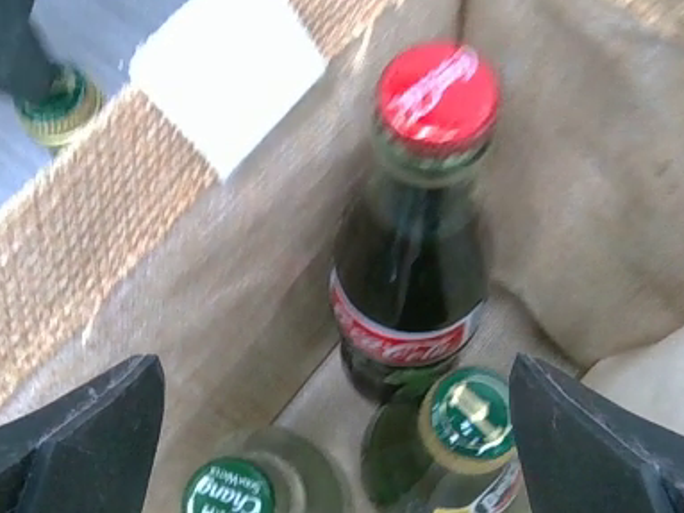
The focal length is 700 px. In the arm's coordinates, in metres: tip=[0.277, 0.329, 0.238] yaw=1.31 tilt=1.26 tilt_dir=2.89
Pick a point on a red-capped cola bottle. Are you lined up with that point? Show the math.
Red-capped cola bottle: pixel (408, 254)
Where the gripper would land if lowered straight down: (358, 488)
Offset right in the picture ≈ 0.019 m
Offset up in the picture ≈ 0.044 m
Picture right, in the arm's axes = (cos(yaw), sin(yaw)) = (cos(1.31), sin(1.31)) = (0.258, 0.966)
Picture up, in the arm's axes = (-sin(yaw), cos(yaw)) = (-0.966, 0.258)
Move = offset right · picture right + offset up · picture up = 0.019 · (0.258, 0.966) + 0.044 · (-0.966, 0.258) = (-0.038, 0.030) m
Goal = tip + move = (0.277, 0.329) + (-0.038, 0.030) = (0.239, 0.359) m
Distance to move = √((-0.038)² + 0.030²) = 0.048 m
Lined up (within 0.02 m)? 0.048 ≥ 0.02, so no
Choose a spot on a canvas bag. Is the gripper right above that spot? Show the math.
Canvas bag: pixel (640, 210)
Where the gripper would land if lowered straight down: (358, 488)
Offset right in the picture ≈ 0.100 m
Offset up in the picture ≈ 0.074 m
Picture right, in the arm's axes = (cos(yaw), sin(yaw)) = (cos(1.31), sin(1.31)) = (0.258, 0.966)
Picture up, in the arm's axes = (-sin(yaw), cos(yaw)) = (-0.966, 0.258)
Move = offset right · picture right + offset up · picture up = 0.100 · (0.258, 0.966) + 0.074 · (-0.966, 0.258) = (-0.046, 0.116) m
Goal = tip + move = (0.277, 0.329) + (-0.046, 0.116) = (0.231, 0.445) m
Distance to move = √((-0.046)² + 0.116²) = 0.125 m
Lined up (within 0.02 m)? 0.125 ≥ 0.02, so no
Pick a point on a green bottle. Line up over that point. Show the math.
Green bottle: pixel (459, 462)
Where the gripper would land if lowered straight down: (358, 488)
Offset right in the picture ≈ 0.031 m
Offset up in the picture ≈ -0.012 m (measured in the arm's xy plane; from this camera angle, the point appears above the landing spot)
Picture right, in the arm's axes = (cos(yaw), sin(yaw)) = (cos(1.31), sin(1.31)) = (0.258, 0.966)
Picture up, in the arm's axes = (-sin(yaw), cos(yaw)) = (-0.966, 0.258)
Move = offset right · picture right + offset up · picture up = 0.031 · (0.258, 0.966) + (-0.012) · (-0.966, 0.258) = (0.020, 0.027) m
Goal = tip + move = (0.277, 0.329) + (0.020, 0.027) = (0.297, 0.356) m
Distance to move = √(0.020² + 0.027²) = 0.034 m
Lined up already (within 0.02 m)? 0.034 ≥ 0.02, so no
